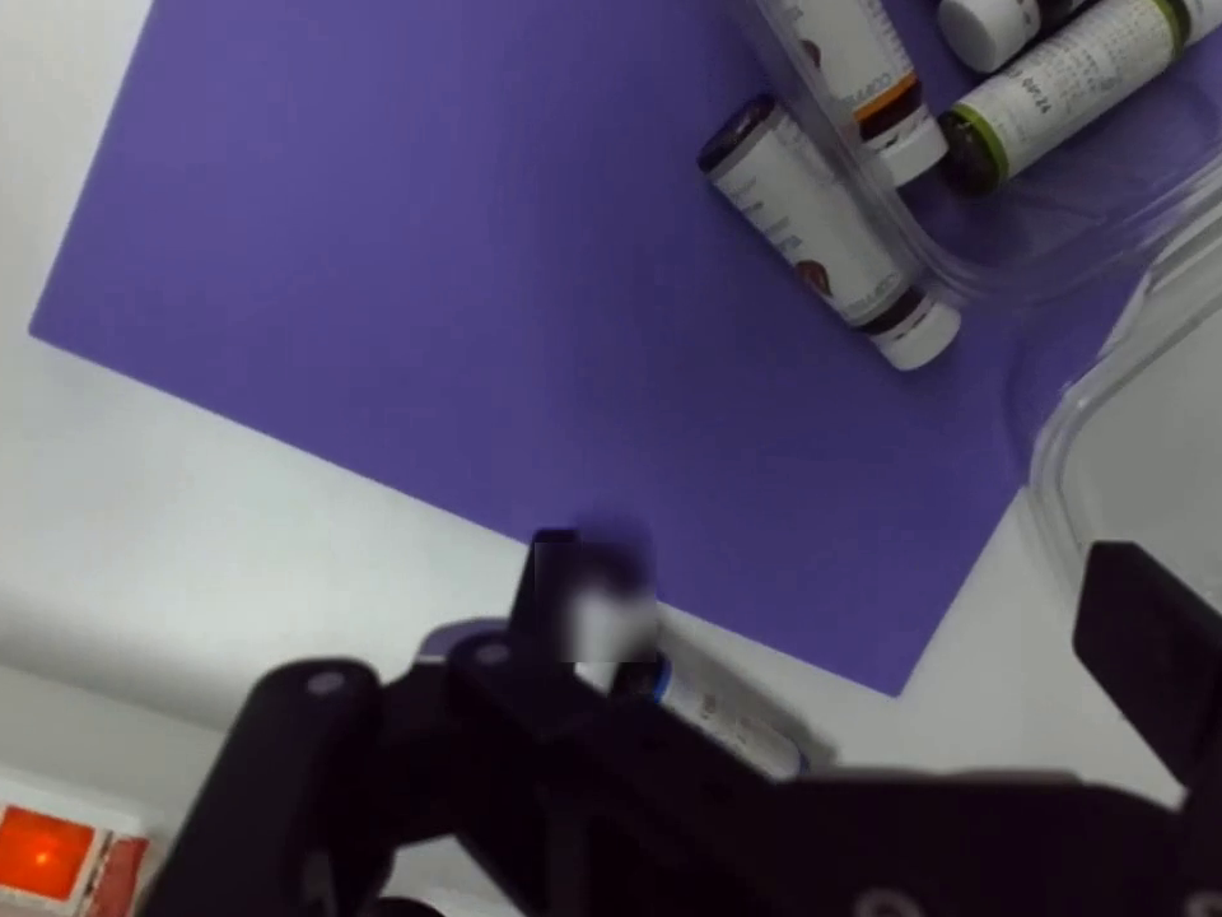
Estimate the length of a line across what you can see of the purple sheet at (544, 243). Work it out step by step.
Actual size ≈ 25.3 cm
Edges: (130, 70), (1022, 443)
Apparent size = √((1022 − 130)² + (443 − 70)²) = 967 px
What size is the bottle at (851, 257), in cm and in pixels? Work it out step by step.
Actual size ≈ 8.0 cm
Edges: (726, 123), (940, 352)
Apparent size = √((940 − 726)² + (352 − 123)²) = 313 px
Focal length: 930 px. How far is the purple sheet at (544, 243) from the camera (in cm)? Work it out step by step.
Depth = focal length × actual size / apparent size = 930 × 25.3 / 967 = 24.3 cm
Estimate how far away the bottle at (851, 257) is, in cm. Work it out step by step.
Depth = focal length × actual size / apparent size = 930 × 8.0 / 313 = 23.8 cm
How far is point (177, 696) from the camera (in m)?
0.255
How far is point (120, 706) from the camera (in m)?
0.249
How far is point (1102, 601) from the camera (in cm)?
15.2
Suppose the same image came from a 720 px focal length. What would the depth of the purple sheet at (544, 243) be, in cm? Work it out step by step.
Depth = focal length × actual size / apparent size = 720 × 25.3 / 967 = 18.8 cm
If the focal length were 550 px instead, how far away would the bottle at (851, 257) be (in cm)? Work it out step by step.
Depth = focal length × actual size / apparent size = 550 × 8.0 / 313 = 14.1 cm
